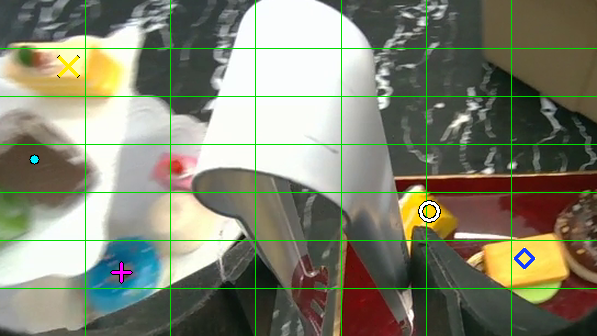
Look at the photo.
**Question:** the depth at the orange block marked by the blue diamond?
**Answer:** 34.9 centimetres

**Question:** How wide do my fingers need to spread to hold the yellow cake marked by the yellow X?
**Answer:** 4.1 centimetres

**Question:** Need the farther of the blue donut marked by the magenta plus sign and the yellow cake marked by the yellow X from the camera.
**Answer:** the blue donut

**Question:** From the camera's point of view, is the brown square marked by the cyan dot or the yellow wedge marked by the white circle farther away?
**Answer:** the yellow wedge

